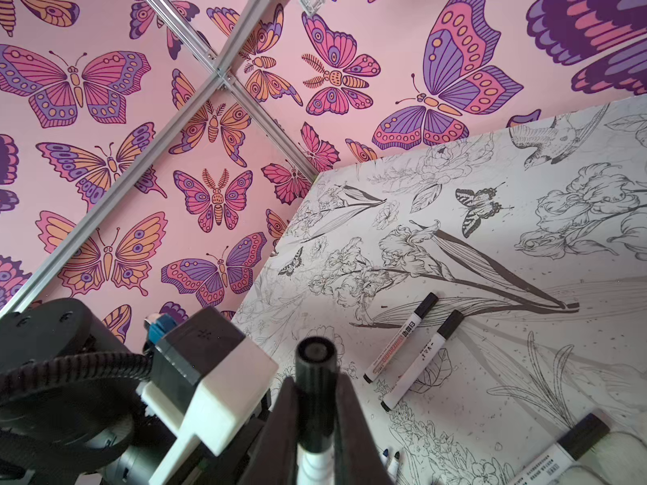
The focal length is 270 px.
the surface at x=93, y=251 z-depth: 602 mm.
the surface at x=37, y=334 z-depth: 146 mm.
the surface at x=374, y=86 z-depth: 537 mm.
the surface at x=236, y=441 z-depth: 156 mm.
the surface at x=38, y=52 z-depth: 528 mm.
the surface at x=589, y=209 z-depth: 307 mm.
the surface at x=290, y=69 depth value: 617 mm.
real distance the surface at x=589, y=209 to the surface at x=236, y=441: 397 mm.
